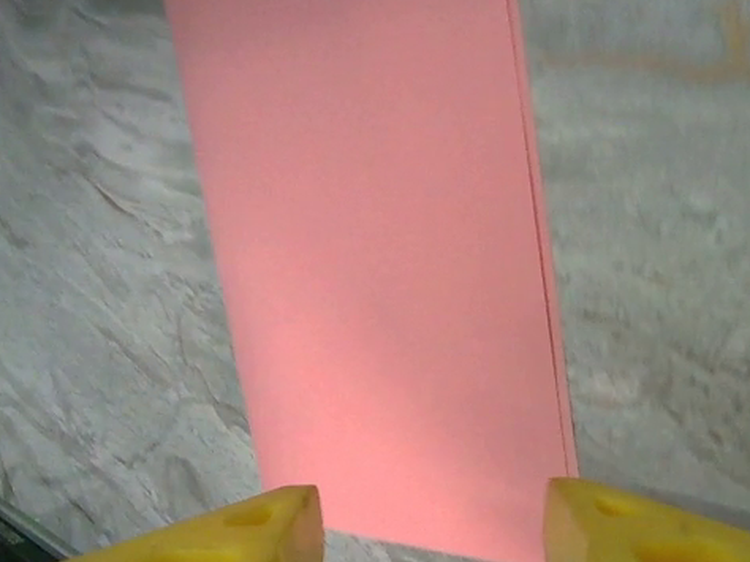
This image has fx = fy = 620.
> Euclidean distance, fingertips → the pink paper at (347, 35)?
93 millimeters
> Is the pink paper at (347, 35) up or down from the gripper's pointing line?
up
